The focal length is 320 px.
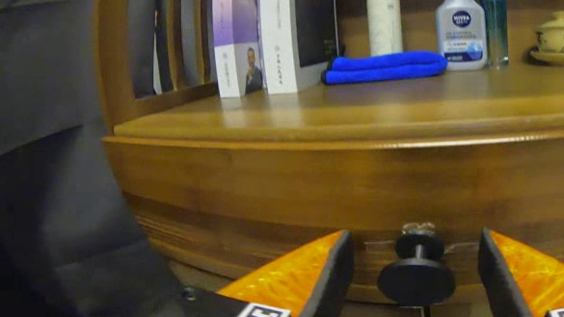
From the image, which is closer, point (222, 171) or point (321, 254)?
point (321, 254)

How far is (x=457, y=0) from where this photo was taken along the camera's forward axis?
28.2cm

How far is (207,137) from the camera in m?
0.209

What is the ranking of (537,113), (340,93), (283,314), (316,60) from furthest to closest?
(316,60)
(340,93)
(537,113)
(283,314)

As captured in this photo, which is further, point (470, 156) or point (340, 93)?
point (340, 93)

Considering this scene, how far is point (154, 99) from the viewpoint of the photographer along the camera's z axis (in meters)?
0.319

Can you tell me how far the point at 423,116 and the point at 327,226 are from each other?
0.302ft

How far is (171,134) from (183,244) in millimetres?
105

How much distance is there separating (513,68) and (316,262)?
34.4 centimetres

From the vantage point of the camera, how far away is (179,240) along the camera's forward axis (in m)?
0.259

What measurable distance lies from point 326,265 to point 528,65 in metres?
0.400

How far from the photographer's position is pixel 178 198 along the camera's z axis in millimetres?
236

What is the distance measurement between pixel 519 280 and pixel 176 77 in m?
0.366

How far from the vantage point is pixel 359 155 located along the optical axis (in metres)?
0.155

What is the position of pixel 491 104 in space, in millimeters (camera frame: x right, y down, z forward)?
(122, -35, 153)

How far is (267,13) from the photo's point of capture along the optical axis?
0.294 m

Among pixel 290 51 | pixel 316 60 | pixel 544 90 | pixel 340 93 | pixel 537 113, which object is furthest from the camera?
pixel 316 60

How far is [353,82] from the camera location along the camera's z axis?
0.319 metres

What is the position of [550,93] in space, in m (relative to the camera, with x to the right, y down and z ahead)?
(0.173, -0.046, 0.148)

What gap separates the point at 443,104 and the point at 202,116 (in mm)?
191

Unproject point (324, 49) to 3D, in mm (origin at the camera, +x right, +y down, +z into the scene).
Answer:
(47, -154, 373)

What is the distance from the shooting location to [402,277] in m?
0.128

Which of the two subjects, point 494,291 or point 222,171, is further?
point 222,171
